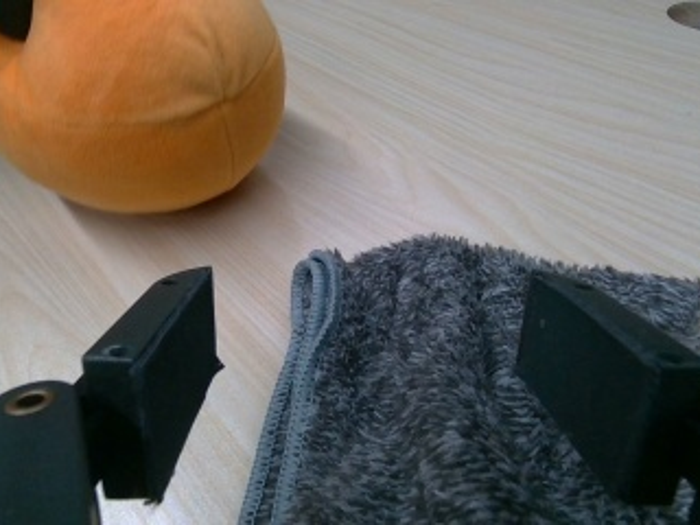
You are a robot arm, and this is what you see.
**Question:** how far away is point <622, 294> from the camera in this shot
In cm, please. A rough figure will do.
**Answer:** 16 centimeters

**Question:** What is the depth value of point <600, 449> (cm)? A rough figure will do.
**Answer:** 8 centimeters

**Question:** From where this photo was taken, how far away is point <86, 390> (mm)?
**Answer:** 63 millimeters

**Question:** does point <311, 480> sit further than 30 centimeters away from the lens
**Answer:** no

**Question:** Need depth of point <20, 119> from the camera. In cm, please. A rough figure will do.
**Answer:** 17 centimeters

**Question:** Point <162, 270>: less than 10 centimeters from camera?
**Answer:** no

